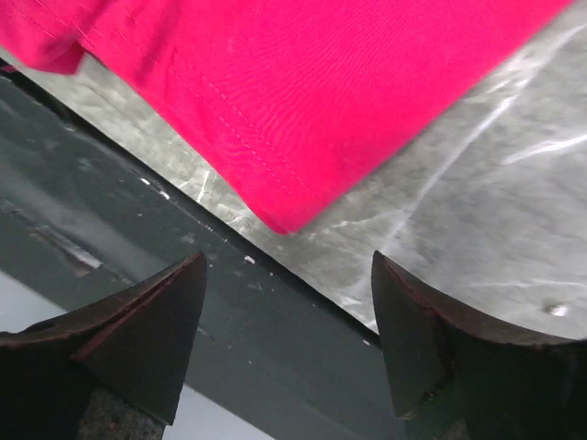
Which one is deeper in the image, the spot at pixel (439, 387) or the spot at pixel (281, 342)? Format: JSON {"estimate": "spot at pixel (281, 342)"}
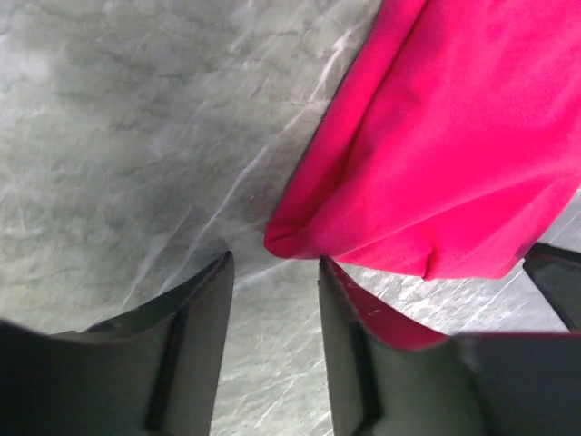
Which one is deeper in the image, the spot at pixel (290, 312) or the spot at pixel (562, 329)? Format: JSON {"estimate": "spot at pixel (562, 329)"}
